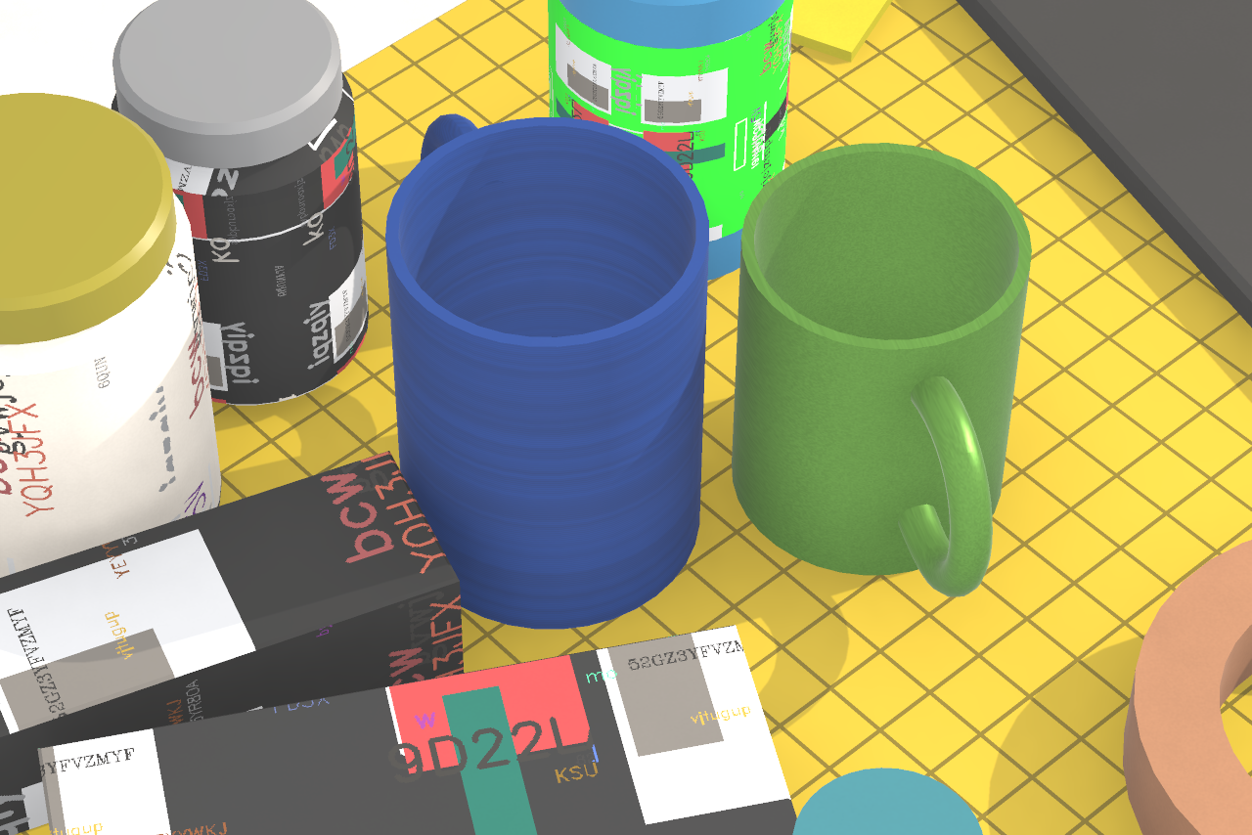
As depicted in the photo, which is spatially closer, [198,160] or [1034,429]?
[198,160]

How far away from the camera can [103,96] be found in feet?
7.061

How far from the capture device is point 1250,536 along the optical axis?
897 millimetres

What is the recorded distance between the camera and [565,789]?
0.789 m

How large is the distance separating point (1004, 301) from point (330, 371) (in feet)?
0.609

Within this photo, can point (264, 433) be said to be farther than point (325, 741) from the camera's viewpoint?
Yes

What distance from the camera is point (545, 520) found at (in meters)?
0.845

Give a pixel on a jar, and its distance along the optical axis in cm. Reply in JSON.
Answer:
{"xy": [257, 183], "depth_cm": 86.1}

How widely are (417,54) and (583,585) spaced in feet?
0.702

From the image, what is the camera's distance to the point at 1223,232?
0.952 m

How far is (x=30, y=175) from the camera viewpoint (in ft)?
2.692

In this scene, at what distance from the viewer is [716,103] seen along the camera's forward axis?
90.7cm

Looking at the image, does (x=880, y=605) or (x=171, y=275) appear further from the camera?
(x=880, y=605)

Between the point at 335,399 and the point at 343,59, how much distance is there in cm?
127.2

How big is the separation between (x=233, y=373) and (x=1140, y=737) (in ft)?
0.817

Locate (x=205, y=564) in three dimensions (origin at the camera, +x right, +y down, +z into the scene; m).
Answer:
(-0.099, 0.035, 0.838)

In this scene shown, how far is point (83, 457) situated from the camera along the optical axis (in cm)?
83.1

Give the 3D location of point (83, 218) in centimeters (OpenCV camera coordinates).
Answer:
(-12.4, -4.5, 81.1)
